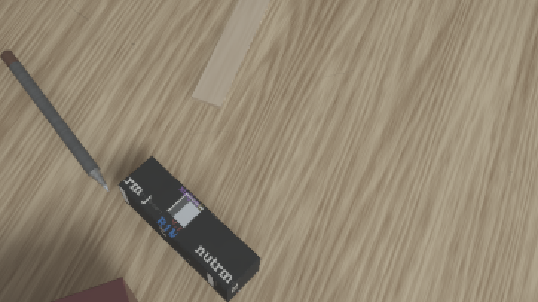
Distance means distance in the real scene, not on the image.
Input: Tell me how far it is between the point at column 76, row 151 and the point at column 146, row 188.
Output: 5.8 centimeters
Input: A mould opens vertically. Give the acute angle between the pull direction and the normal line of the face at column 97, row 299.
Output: 0 deg
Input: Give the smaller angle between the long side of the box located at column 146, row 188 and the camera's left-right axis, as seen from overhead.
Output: 43 deg
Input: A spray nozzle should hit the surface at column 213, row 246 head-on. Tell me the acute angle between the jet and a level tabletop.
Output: 90 deg
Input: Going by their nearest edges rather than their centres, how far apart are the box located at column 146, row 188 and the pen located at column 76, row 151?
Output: 1.0 centimeters
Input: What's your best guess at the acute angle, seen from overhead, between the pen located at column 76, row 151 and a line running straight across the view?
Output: 51 deg
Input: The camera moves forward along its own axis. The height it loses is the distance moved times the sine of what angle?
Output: 64 deg
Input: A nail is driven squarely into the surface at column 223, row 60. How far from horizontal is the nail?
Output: 90 deg
